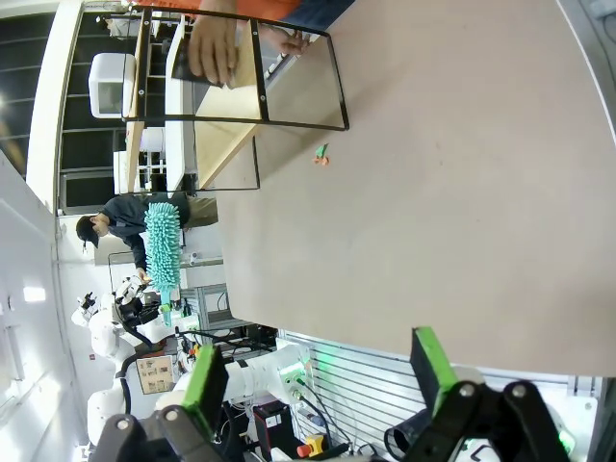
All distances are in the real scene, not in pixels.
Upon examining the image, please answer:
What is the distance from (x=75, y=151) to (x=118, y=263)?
201.5 cm

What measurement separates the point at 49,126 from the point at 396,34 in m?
5.895

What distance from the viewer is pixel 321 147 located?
2.110ft

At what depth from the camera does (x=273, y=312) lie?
2.942 ft

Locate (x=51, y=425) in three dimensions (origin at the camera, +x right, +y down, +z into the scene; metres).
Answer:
(-3.149, 2.305, 2.942)

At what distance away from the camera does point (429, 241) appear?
0.447m

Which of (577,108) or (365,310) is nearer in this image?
(577,108)

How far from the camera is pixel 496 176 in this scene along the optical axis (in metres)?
0.351

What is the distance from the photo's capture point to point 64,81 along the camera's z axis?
4.342 metres

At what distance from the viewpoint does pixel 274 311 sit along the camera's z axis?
896 mm

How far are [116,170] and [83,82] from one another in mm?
1759

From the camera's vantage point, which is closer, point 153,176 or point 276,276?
point 276,276

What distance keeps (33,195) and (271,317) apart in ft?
14.315

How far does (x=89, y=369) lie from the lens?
4843 mm

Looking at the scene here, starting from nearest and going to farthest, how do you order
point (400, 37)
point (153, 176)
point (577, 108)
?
point (577, 108) → point (400, 37) → point (153, 176)

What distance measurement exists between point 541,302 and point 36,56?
6853mm

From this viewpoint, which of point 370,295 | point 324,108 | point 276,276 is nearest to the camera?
point 370,295

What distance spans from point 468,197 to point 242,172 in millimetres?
753

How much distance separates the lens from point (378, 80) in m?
0.495

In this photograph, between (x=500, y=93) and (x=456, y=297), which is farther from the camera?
(x=456, y=297)

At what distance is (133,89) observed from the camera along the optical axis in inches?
16.50

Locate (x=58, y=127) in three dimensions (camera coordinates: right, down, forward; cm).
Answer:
(-401.4, -176.6, 434.1)

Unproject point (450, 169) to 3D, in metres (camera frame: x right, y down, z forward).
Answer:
(0.179, -0.085, 0.406)
